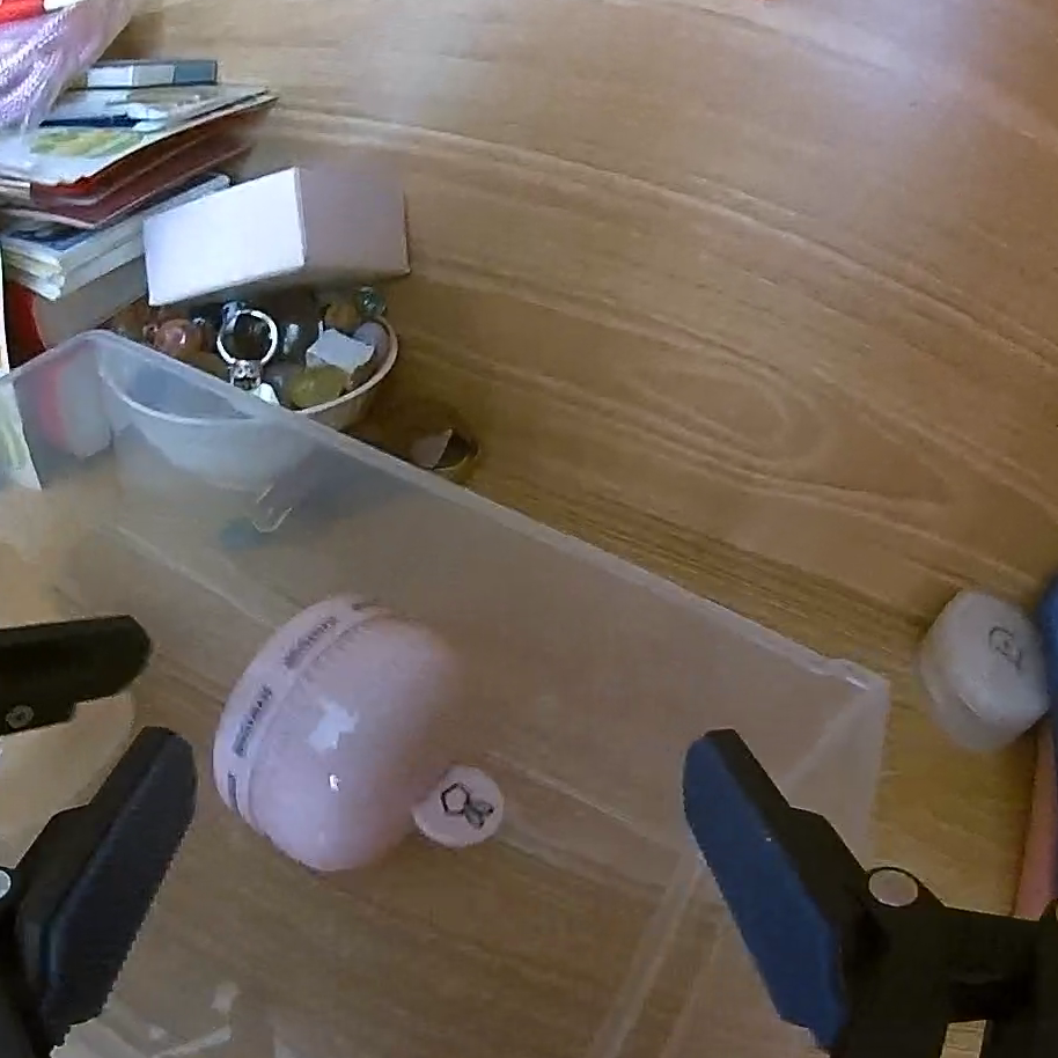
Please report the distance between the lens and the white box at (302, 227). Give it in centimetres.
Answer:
The depth is 20.2 centimetres.
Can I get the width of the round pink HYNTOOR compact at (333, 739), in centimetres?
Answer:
roughly 5.5 centimetres
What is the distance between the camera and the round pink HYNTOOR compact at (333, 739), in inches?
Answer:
It's roughly 5.4 inches from the lens.
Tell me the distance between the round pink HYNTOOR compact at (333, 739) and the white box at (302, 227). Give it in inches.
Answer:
About 6.0 inches.
